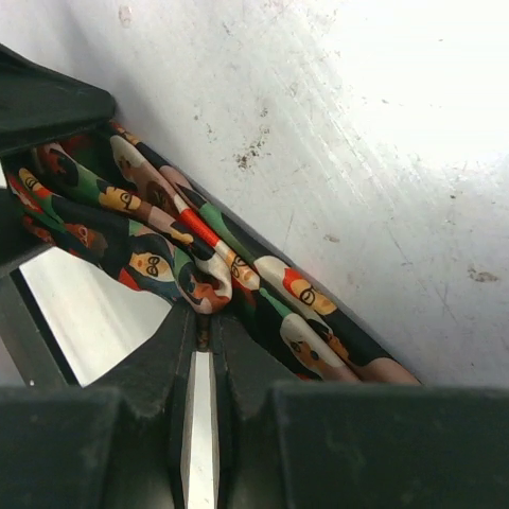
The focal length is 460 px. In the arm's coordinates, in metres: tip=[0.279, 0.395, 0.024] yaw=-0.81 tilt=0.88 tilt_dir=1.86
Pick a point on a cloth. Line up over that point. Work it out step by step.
Cloth: pixel (113, 206)
Spot straight below the gripper: (221, 300)
Error right in the image ~ -0.031 m
Error up in the image ~ 0.030 m
Image right, in the arm's axes = (cos(yaw), sin(yaw)) = (cos(-0.81), sin(-0.81)) = (0.689, -0.724)
Image up, in the arm's axes = (-sin(yaw), cos(yaw)) = (0.724, 0.689)
Move = error right * image right + error up * image up = -0.031 * (0.689, -0.724) + 0.030 * (0.724, 0.689) = (0.000, 0.043) m
Goal = tip + move = (0.279, 0.395) + (0.000, 0.043) = (0.279, 0.438) m
Length of the move = sqrt(0.000**2 + 0.043**2) = 0.043 m
Already lined up (within 0.02 m)? 0.043 >= 0.02, so no
